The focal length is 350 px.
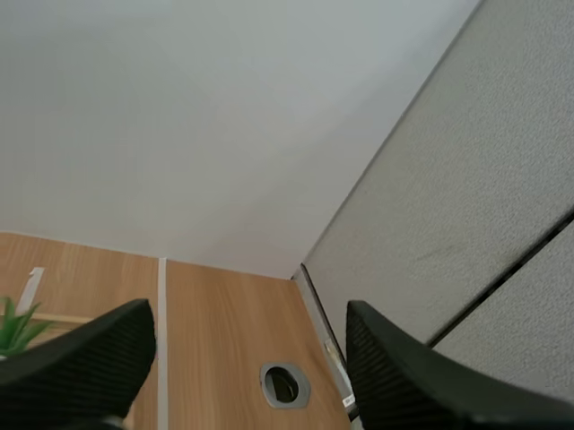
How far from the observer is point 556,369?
33.6 cm

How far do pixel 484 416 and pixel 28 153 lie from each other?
0.53 metres

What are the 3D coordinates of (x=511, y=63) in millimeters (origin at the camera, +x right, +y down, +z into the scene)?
(279, -196, 432)

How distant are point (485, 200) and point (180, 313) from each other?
44.7 centimetres

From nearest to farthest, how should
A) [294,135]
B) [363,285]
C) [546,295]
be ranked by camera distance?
[546,295], [294,135], [363,285]

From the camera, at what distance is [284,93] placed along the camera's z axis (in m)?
0.48

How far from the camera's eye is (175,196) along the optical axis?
0.53 meters

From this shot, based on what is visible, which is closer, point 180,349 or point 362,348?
point 362,348

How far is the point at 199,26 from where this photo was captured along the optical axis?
0.39 meters

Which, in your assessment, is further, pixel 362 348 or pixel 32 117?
pixel 32 117

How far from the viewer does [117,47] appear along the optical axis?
38.2 cm

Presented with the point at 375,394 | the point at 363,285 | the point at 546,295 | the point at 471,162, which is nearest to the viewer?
the point at 375,394

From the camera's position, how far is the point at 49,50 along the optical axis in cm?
36.6

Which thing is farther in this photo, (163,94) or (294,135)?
(294,135)

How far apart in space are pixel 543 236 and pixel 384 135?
28.7 cm

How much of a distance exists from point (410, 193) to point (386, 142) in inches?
4.47

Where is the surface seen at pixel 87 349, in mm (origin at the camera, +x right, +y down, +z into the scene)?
(-47, 30, 79)

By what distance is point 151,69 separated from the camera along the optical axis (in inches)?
15.98

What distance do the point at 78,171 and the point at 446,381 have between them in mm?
511

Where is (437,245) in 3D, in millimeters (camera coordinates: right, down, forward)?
(200, 36, 468)

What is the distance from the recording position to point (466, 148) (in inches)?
18.13

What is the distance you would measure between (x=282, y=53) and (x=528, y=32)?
30.4 cm

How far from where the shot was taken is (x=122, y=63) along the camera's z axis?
39.3 cm
